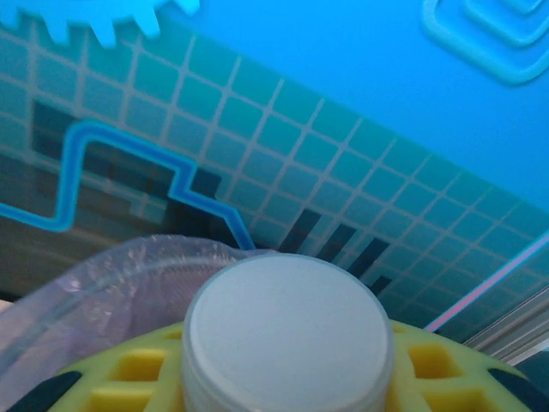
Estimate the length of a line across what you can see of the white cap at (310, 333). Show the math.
Actual size ≈ 3.9 cm
Edges: (184, 333), (391, 333)
Size in the image = 391 - 184 = 207 px
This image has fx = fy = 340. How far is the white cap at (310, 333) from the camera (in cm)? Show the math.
Distance = focal length × actual size / size in the image = 340 × 3.9 / 207 = 6.4 cm
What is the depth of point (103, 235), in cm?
37.1
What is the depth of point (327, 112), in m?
0.285
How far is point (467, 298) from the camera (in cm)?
41.2
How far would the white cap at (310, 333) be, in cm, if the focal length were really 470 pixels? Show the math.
Distance = focal length × actual size / size in the image = 470 × 3.9 / 207 = 8.9 cm
